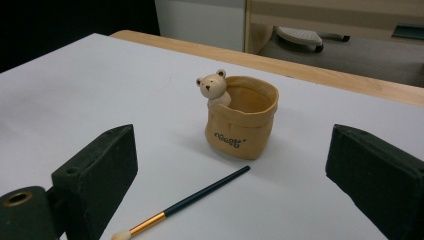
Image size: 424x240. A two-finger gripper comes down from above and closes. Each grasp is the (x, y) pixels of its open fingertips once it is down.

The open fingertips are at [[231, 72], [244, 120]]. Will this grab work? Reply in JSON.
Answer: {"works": false, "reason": "slips"}

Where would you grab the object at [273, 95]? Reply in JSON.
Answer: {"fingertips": [[202, 108], [267, 80]]}

